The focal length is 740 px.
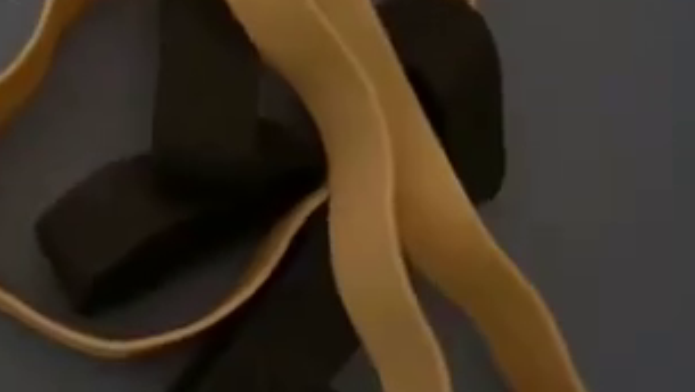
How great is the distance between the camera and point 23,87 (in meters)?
0.15

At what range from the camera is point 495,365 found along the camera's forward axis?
6.33 inches

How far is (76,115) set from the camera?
0.505ft

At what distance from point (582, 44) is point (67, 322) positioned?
0.13 meters

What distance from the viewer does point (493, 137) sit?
16.1cm

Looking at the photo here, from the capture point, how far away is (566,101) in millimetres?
184

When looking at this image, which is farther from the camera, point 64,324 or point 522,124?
point 522,124

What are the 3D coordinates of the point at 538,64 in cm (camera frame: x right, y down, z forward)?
(4.3, -3.0, 18.6)

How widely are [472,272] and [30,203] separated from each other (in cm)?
9.0

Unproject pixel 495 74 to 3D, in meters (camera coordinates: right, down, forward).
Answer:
(0.029, -0.024, 0.161)

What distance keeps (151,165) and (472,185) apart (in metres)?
0.07

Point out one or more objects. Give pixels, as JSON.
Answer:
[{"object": "black band", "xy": [254, 349]}]

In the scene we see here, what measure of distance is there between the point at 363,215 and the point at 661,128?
0.09 meters

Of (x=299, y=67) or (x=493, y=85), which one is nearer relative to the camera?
(x=299, y=67)

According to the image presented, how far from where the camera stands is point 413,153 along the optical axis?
0.469ft

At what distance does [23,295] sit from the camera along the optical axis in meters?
0.14

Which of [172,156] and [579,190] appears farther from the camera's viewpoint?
[579,190]

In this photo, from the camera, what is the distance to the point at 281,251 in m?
0.14
